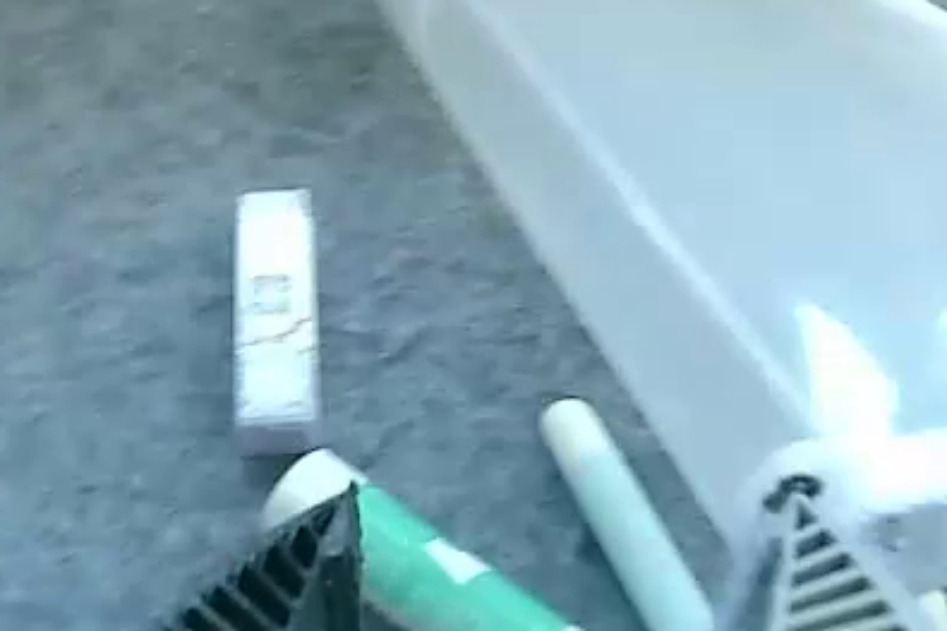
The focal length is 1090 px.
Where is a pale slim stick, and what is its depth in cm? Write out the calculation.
Position in the image: (629, 531)
Endpoints: (598, 539), (652, 509)
Span in pixels = sqrt((652 - 598)^2 + (539 - 509)^2) = 62 px
Physical span ≈ 1.3 cm
Distance = focal length * physical span / span in pixels = 1090 * 1.3 / 62 = 22.9 cm
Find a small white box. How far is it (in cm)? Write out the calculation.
Position in the image: (274, 315)
Endpoints: (233, 321), (317, 321)
Span in pixels = 317 - 233 = 84 px
Physical span ≈ 1.9 cm
Distance = focal length * physical span / span in pixels = 1090 * 1.9 / 84 = 24.7 cm
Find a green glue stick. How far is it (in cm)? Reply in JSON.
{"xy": [461, 613], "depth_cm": 20.5}
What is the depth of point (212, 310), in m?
0.258
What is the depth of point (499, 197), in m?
0.281
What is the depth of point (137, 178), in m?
0.282
